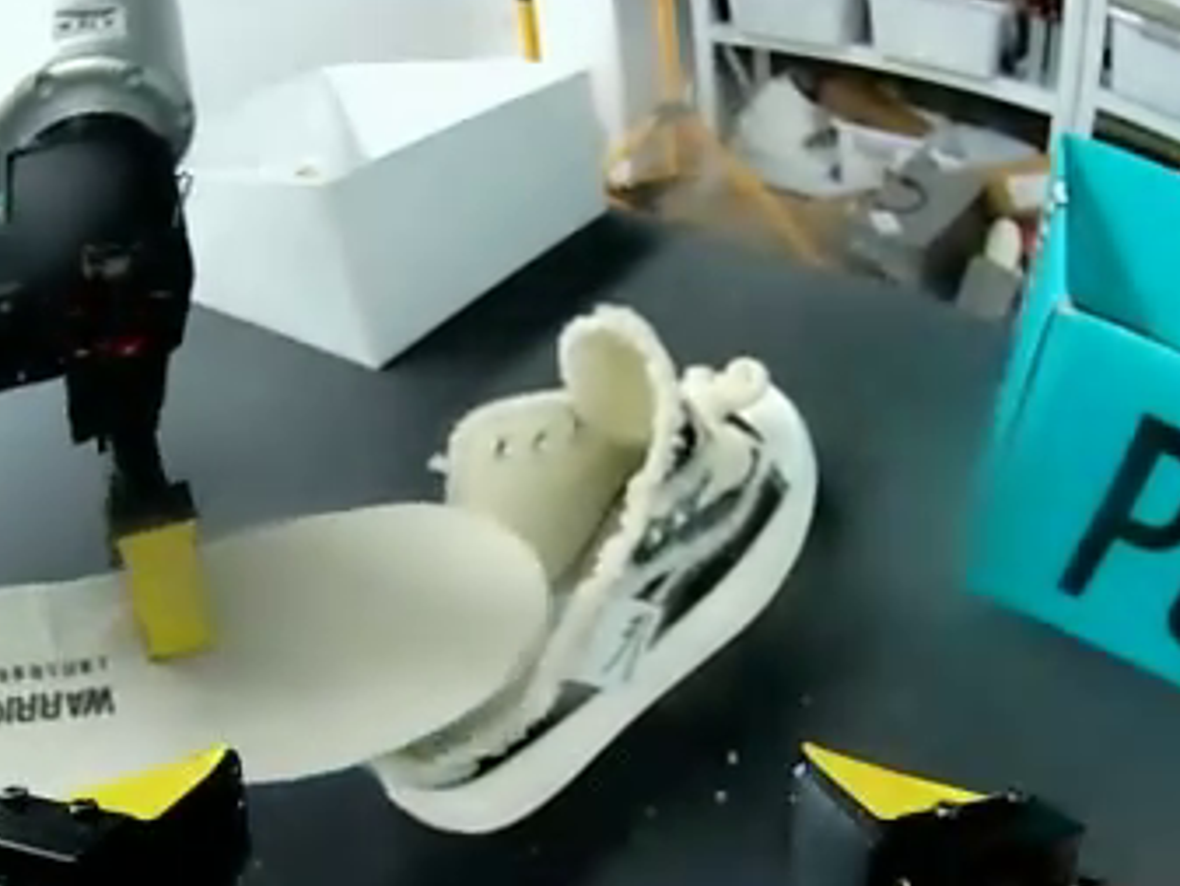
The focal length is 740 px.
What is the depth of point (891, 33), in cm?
154.6
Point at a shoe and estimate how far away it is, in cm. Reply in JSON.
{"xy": [653, 485], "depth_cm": 23.5}
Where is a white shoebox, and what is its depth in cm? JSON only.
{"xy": [365, 194], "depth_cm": 43.1}
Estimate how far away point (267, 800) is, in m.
0.28
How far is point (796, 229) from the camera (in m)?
1.96
